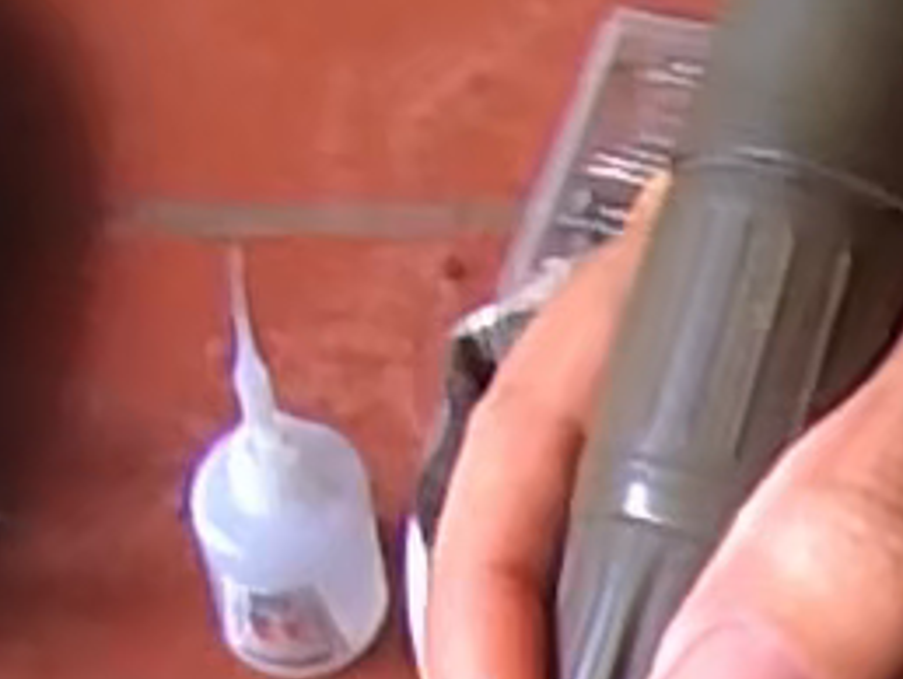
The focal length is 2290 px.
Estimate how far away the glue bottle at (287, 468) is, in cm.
45.9
